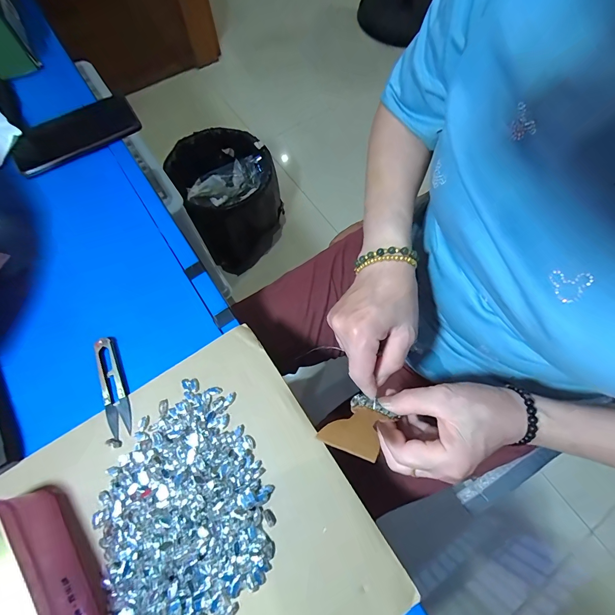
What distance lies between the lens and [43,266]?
42.0cm

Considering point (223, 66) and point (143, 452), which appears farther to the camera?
point (223, 66)

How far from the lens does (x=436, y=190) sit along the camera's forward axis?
0.840ft

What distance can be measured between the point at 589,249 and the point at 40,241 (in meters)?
0.56

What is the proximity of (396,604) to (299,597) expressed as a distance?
0.263ft

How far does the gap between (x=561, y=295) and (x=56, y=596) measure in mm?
416

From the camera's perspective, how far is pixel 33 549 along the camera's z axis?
25.3 centimetres

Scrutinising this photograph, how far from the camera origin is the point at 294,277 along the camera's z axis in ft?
1.54

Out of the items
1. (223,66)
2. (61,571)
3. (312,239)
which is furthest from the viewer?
(223,66)

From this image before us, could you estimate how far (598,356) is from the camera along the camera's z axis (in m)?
0.19

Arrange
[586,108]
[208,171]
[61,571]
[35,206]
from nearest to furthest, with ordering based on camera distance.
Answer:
1. [586,108]
2. [61,571]
3. [35,206]
4. [208,171]

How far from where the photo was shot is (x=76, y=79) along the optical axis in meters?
0.57

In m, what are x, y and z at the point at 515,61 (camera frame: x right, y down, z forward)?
(0.118, -0.139, 0.183)

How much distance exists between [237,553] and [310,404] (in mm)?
633

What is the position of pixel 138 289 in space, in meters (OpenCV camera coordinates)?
(-0.236, -0.024, 0.450)

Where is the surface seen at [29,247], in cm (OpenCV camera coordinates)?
(-36.0, -7.7, 41.8)

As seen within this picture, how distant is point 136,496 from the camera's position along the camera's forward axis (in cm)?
28.6

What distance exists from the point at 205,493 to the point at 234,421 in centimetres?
6.3

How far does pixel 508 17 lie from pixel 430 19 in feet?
0.34

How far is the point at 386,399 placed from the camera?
28.3 centimetres

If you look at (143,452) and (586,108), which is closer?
(586,108)

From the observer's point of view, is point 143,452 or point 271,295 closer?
point 143,452

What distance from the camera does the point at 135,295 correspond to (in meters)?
0.45
